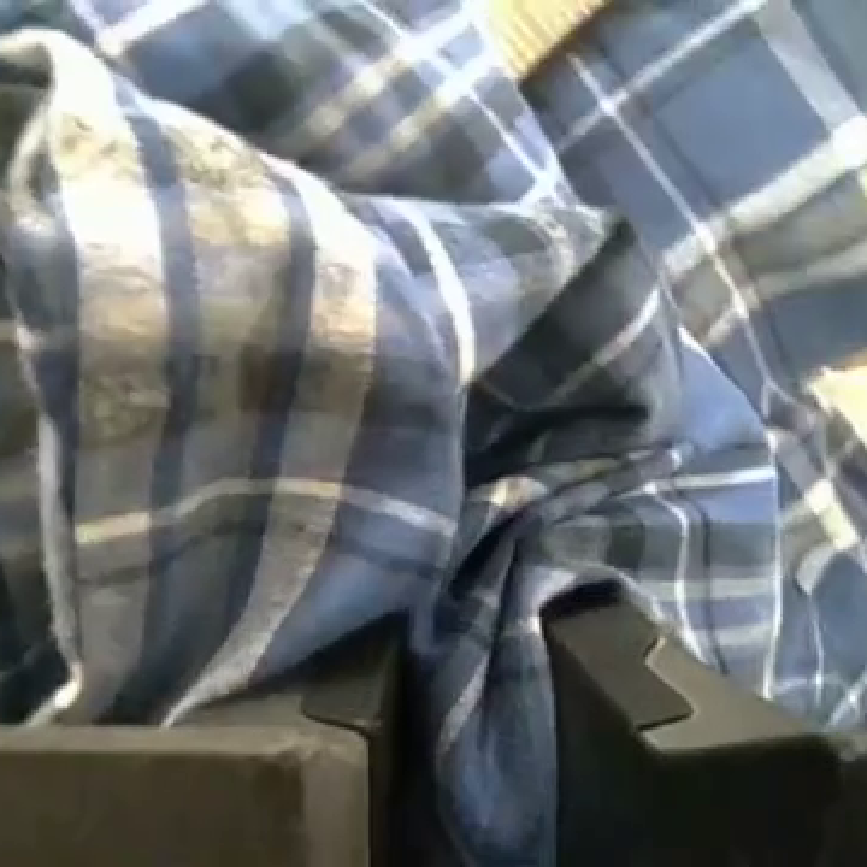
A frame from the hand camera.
gripper move toward the plaid shirt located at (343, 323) (centimeters)	left by 1.4 / up by 4.0 / back by 2.1
